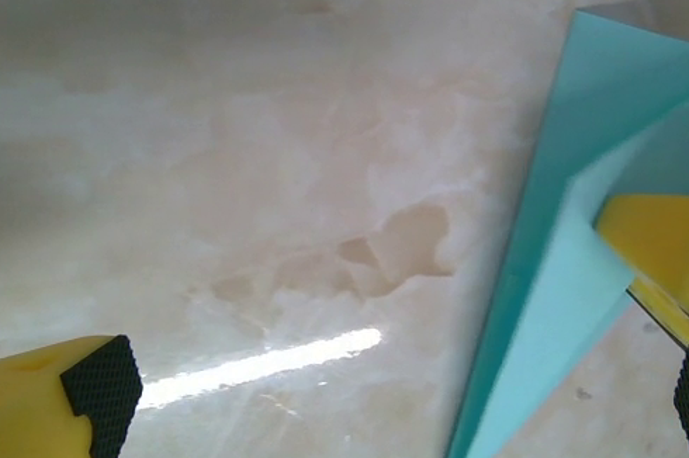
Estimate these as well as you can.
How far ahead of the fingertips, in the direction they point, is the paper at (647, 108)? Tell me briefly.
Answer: 5.7in along the approach axis.
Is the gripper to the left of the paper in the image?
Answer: Yes
